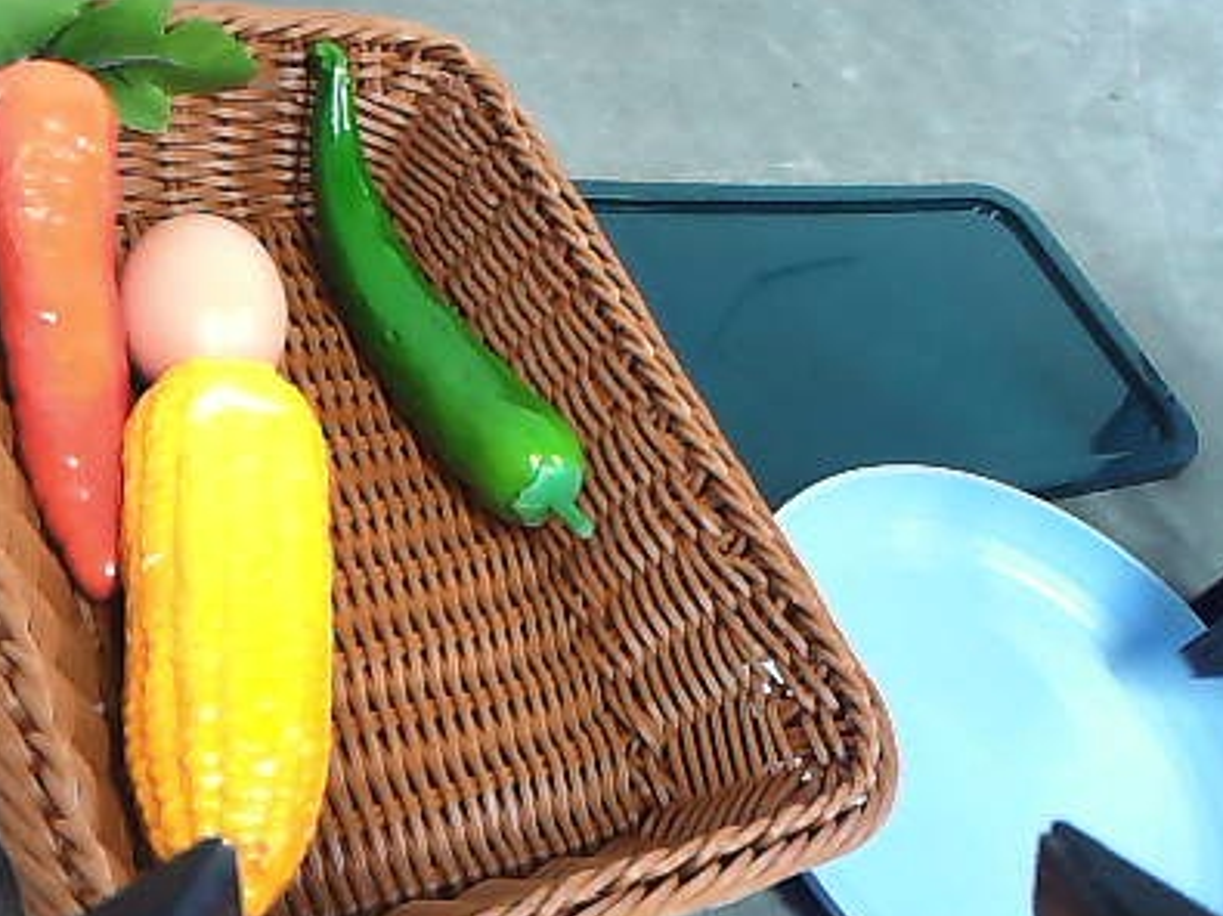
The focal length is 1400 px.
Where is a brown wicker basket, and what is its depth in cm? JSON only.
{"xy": [651, 713], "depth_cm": 37.7}
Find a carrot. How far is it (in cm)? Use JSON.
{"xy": [51, 298], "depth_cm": 34.5}
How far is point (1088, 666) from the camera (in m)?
0.49
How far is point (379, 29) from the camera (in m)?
0.44
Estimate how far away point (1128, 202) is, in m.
0.71
